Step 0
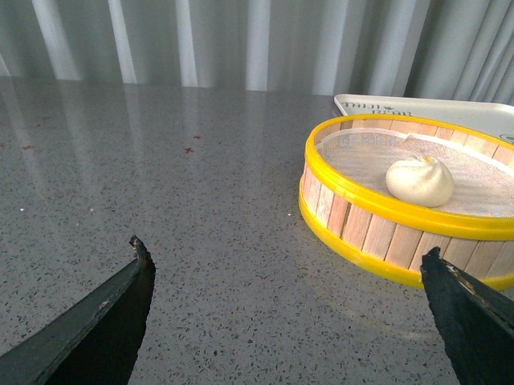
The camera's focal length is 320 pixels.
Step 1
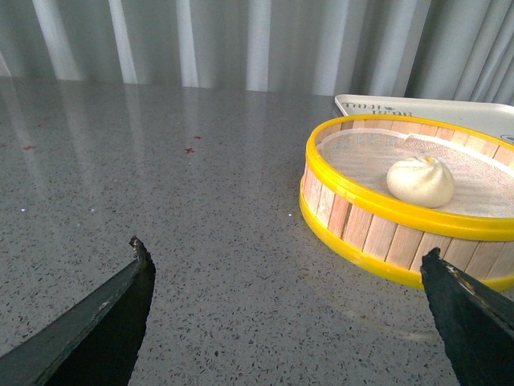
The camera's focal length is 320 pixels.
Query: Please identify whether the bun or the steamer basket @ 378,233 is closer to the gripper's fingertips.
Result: the steamer basket
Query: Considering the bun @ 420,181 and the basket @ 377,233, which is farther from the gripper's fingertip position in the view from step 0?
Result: the bun
